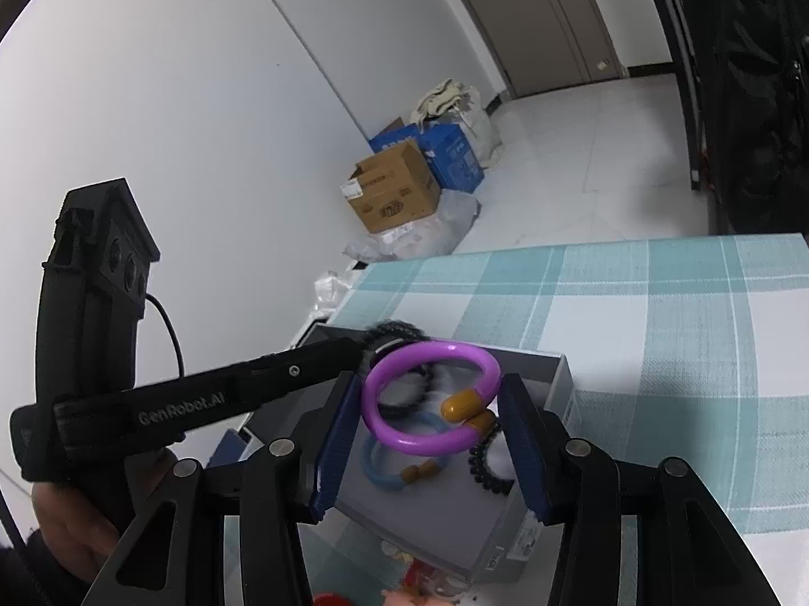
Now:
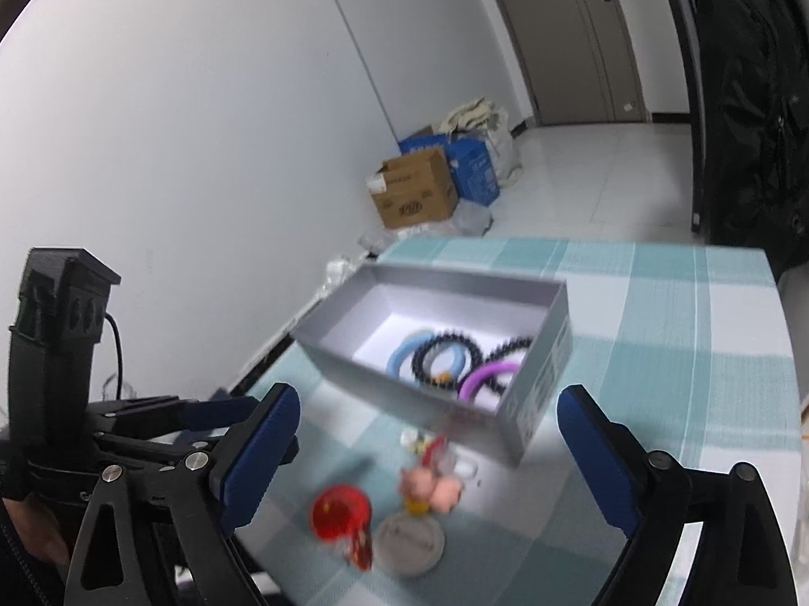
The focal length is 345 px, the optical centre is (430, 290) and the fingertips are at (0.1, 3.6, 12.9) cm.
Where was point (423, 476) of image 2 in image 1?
[406, 605]
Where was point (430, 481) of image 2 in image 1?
out of view
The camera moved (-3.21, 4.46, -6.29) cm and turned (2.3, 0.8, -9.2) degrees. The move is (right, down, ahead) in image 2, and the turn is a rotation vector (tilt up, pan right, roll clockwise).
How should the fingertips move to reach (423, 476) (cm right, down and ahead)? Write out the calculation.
Match in image 1: (406, 605)
Lens distortion: too large to triangulate
Estimated depth ≈ 16.6 cm
Right of the camera ≈ -0.4 cm
Down from the camera ≈ 10.0 cm
From the fingertips = (right, down, depth) − fingertips = (-0.4, 10.0, 16.6) − (0.1, 3.6, 12.9) = (-0.5, 6.4, 3.7) cm
Between the fingers? no
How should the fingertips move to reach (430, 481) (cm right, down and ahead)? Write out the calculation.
Match in image 1: out of view, so can't triangulate
Estimated depth ≈ 16.4 cm
Right of the camera ≈ 0.0 cm
Down from the camera ≈ 10.2 cm
From the fingertips = (right, down, depth) − fingertips = (0.0, 10.2, 16.4) − (0.1, 3.6, 12.9) = (-0.1, 6.6, 3.5) cm
Between the fingers? no
